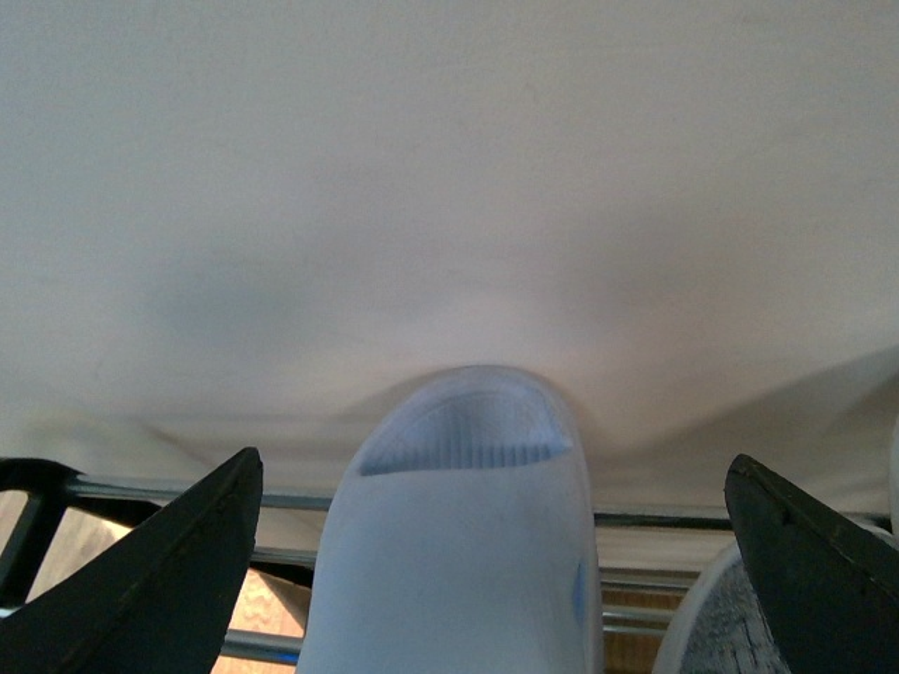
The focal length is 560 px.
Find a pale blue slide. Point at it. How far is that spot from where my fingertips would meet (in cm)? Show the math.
Where the fingertips would meet: at (493, 469), depth ≈ 10.0 cm
Pale blue slide: at (457, 567), depth ≈ 15.3 cm
Forward = object depth - fingertip depth = 15.3 - 10.0 = 5.3 cm
Right of the fingertips ≈ -0.6 cm
Down from the fingertips ≈ 3.9 cm
Total distance = sqrt(forward^2 + right^2 + down^2) = sqrt(5.3^2 + (-0.6)^2 + 3.9^2) = 6.6 cm
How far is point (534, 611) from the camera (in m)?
0.15
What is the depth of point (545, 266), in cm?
15.6
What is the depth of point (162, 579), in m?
0.07
